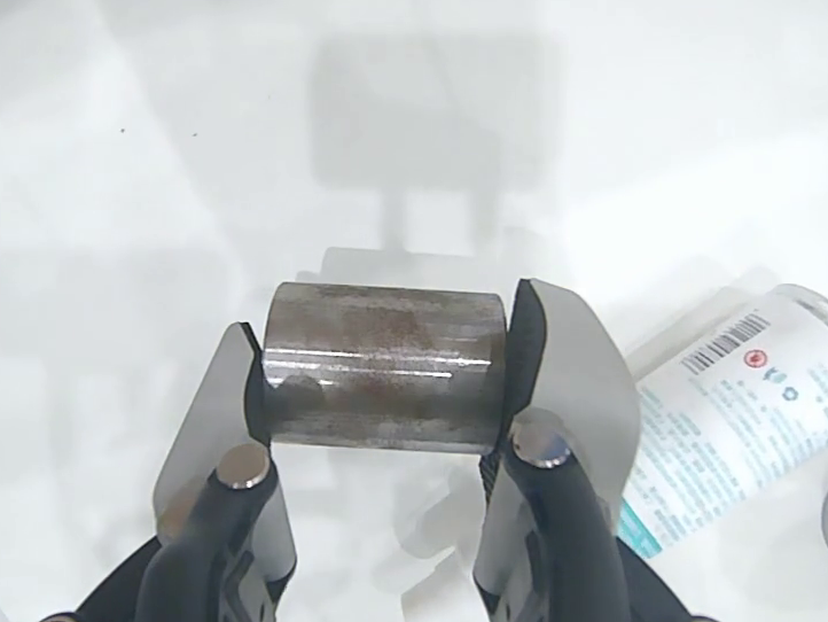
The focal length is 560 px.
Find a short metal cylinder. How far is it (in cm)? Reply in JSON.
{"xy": [384, 382], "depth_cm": 10.9}
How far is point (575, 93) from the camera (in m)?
0.150
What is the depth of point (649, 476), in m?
0.130
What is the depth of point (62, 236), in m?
0.169
